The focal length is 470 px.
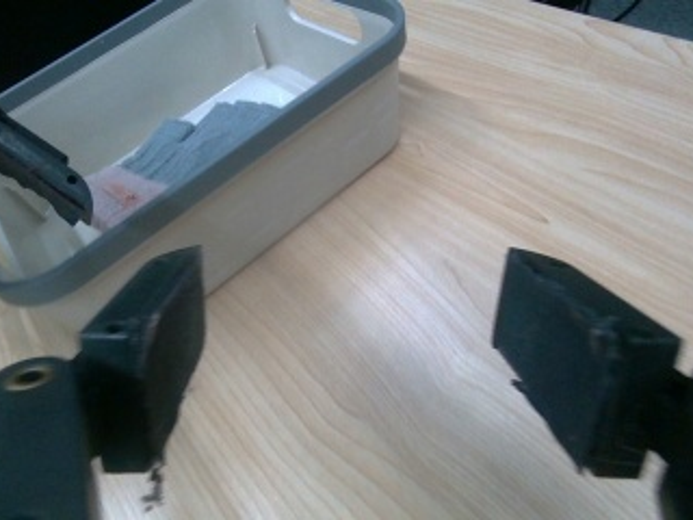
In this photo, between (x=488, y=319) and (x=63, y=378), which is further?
(x=488, y=319)

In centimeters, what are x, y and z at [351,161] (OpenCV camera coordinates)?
(0.3, -6.2, 30.0)

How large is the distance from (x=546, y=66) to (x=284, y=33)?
0.659ft

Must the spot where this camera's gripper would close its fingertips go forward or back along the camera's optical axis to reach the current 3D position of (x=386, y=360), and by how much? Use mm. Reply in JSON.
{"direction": "forward", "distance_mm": 131}

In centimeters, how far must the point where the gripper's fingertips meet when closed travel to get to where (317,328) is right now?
15.1

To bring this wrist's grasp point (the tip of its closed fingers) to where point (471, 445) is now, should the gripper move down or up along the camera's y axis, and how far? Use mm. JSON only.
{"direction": "down", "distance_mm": 74}

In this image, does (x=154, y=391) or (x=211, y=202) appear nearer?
(x=154, y=391)

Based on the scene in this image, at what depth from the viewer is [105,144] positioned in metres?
0.359

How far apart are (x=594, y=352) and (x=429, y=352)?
0.558ft

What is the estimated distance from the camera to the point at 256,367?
0.824ft

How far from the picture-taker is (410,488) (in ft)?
0.681

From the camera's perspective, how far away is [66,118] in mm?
329

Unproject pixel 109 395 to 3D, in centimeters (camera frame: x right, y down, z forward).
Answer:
(-3.5, 2.0, 6.6)

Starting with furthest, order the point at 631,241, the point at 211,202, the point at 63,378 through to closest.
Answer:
the point at 631,241, the point at 211,202, the point at 63,378

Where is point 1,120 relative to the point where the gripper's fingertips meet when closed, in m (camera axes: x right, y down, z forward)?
(-0.111, -0.054, 0.029)

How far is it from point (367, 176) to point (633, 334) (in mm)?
259

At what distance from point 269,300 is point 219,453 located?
0.088m

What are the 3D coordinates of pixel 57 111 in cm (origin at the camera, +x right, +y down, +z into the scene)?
(-21.1, -10.8, 32.3)

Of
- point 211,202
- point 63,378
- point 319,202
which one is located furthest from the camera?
point 319,202

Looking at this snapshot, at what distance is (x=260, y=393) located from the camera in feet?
0.796

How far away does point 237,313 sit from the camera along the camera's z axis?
0.895 ft

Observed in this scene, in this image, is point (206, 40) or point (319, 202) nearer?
point (319, 202)

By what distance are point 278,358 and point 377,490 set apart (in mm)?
83

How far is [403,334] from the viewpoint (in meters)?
0.250

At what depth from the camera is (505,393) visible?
0.226 metres

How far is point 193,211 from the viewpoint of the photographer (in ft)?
0.752

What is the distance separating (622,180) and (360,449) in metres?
0.214
